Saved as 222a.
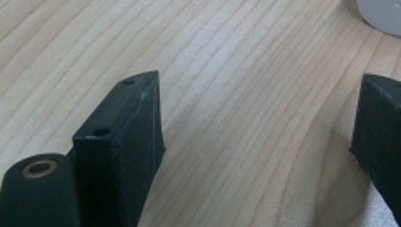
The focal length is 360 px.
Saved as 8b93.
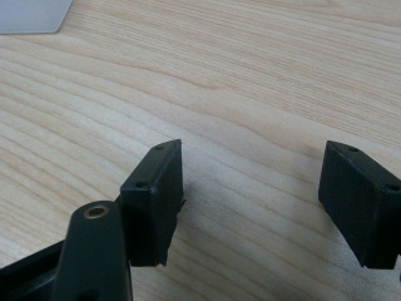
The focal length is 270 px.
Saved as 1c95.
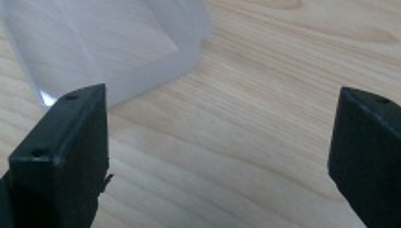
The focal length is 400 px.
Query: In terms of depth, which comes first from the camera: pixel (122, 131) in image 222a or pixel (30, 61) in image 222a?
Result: pixel (122, 131) in image 222a
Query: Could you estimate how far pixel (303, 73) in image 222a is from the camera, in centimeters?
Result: 11.7
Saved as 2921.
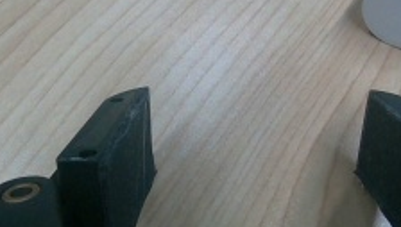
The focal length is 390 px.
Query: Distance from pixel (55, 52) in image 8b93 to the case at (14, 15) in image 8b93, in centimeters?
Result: 4.8
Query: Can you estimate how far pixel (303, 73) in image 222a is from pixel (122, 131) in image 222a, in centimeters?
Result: 7.0
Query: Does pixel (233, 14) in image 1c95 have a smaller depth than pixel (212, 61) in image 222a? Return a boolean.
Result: False
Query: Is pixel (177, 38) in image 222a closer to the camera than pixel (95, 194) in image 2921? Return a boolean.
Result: False
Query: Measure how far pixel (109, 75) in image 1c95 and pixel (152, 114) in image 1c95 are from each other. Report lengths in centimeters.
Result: 2.8
